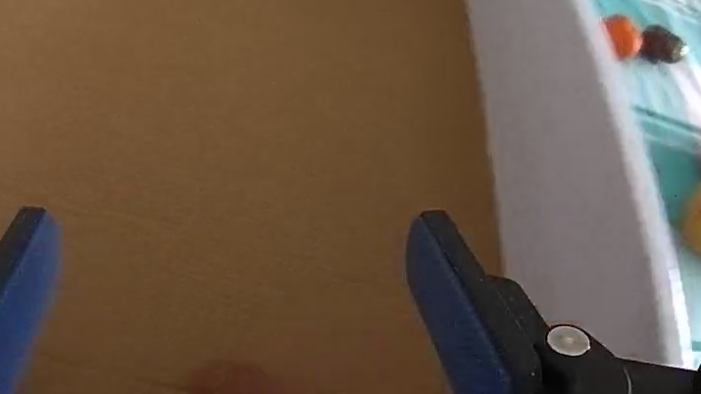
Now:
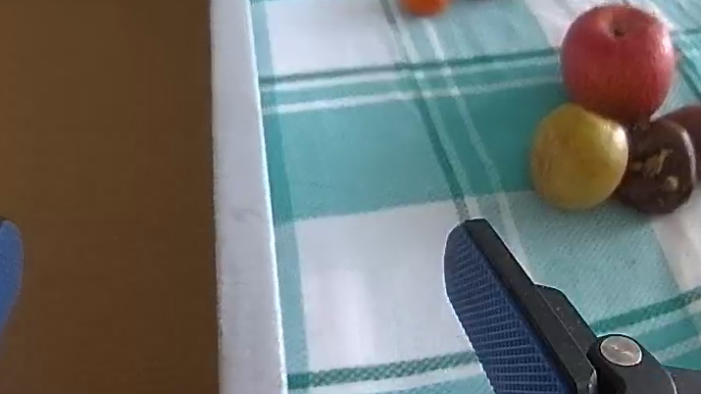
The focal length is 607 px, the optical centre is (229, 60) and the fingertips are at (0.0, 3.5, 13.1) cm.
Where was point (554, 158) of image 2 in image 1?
out of view
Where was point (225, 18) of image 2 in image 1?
[592, 14]
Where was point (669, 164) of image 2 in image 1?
out of view
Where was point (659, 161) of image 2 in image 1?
out of view
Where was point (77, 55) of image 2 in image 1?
out of view
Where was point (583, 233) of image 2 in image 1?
out of view
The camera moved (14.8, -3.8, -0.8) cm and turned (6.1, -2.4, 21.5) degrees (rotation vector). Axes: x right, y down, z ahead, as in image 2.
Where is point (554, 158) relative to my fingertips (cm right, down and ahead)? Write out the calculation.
Match in image 1: out of view, so can't triangulate
Depth by eye ≈ 23.8 cm
Right of the camera ≈ 14.4 cm
Down from the camera ≈ 4.3 cm
Offset = (right, down, depth) - fingertips = (14.4, 4.3, 23.8) - (0.0, 3.5, 13.1) = (14.4, 0.8, 10.7) cm
Between the fingers? no
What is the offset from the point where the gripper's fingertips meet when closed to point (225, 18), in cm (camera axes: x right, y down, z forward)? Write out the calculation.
Match in image 1: (592, 14)
Lens distortion: too large to triangulate
Depth by eye ≈ 22.9 cm
Right of the camera = (x - centre x) · depth / focal length = (225 - 229) · 22.9 / 607 = -0.2 cm
Down from the camera = (y - centre y) · depth / focal length = (18 - 60) · 22.9 / 607 = -1.6 cm
Offset = (right, down, depth) - fingertips = (-0.2, -1.6, 22.9) - (0.0, 3.5, 13.1) = (-0.2, -5.1, 9.8) cm
Between the fingers? no
